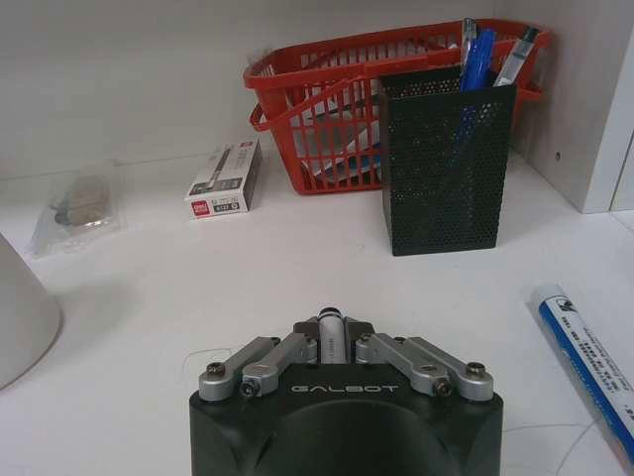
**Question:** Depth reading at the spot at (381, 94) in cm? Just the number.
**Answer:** 24.6

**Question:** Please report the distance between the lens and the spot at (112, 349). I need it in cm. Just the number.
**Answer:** 24.1

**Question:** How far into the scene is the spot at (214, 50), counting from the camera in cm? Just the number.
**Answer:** 45.7

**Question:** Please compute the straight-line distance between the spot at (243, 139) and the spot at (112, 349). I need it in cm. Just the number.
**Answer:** 34.1

